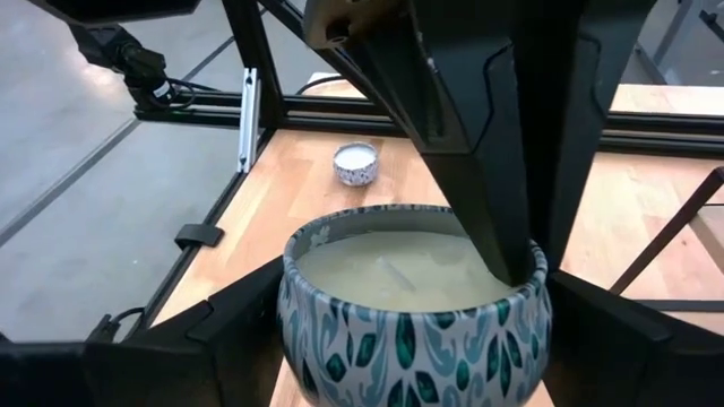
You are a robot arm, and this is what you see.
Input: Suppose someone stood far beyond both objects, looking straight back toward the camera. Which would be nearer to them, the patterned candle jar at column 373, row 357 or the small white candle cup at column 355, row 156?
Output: the small white candle cup
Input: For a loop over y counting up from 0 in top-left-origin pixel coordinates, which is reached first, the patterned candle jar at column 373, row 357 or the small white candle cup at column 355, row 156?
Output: the small white candle cup
